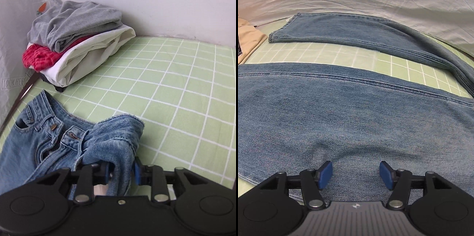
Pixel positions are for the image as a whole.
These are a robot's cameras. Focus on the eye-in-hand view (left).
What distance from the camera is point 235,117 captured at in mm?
145

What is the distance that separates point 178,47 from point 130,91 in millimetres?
187

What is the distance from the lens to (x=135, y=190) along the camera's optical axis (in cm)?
14.8

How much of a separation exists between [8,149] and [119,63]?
33.9 centimetres

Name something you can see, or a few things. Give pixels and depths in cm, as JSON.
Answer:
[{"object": "waistband", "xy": [85, 123], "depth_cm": 23.4}]

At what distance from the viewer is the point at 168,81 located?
0.751 ft

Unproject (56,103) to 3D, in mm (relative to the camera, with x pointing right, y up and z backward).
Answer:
(-141, 34, -286)

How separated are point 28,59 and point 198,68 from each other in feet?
1.45

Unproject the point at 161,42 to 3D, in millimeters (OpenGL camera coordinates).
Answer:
(120, 215, -323)

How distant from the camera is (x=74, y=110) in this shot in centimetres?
27.5

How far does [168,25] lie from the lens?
1.008 feet

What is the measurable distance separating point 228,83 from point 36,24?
0.51 m

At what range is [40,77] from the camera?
508 mm

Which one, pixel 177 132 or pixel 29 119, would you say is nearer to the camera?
pixel 177 132

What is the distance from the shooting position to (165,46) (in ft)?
1.00

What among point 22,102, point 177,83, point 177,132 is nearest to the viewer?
point 177,132

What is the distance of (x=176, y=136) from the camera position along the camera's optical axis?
16.8 centimetres
